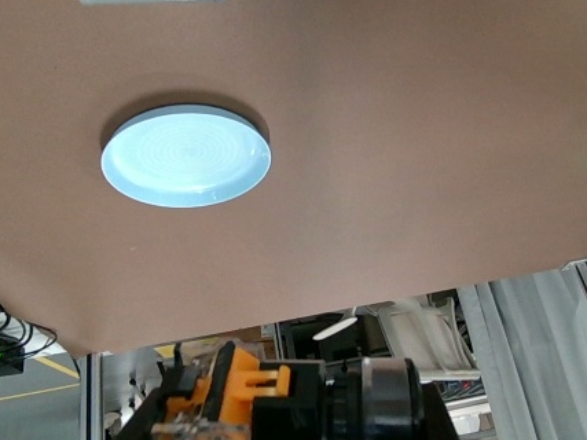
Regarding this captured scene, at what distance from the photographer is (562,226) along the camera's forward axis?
993 millimetres

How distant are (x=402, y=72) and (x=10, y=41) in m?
0.36

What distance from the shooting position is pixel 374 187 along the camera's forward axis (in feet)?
2.44

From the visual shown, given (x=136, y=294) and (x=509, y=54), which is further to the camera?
(x=136, y=294)

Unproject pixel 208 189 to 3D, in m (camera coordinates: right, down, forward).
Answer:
(-0.105, -0.039, 0.670)

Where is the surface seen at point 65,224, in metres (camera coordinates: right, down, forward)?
(-0.292, 0.006, 0.702)

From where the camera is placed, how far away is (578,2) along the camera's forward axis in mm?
488

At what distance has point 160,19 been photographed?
444 millimetres

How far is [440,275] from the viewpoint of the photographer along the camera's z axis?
1.12m

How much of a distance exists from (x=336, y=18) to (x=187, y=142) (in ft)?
0.70

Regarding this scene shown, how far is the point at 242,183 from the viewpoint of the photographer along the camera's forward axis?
25.85 inches

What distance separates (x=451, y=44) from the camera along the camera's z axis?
0.52m

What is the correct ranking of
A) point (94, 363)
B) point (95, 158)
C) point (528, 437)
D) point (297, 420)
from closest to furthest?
1. point (297, 420)
2. point (95, 158)
3. point (94, 363)
4. point (528, 437)

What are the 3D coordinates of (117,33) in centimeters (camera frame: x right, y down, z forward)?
(-14.7, -15.6, 45.1)

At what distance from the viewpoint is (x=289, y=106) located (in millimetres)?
564

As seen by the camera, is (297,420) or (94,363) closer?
(297,420)

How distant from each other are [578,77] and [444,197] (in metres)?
0.27

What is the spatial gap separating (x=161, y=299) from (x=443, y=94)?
2.072 feet

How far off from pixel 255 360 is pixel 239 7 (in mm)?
369

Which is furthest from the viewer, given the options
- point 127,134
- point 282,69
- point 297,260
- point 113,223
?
point 297,260

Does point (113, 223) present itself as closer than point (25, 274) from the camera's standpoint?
Yes

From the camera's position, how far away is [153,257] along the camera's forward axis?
82.5cm

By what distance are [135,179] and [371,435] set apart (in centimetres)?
55.1
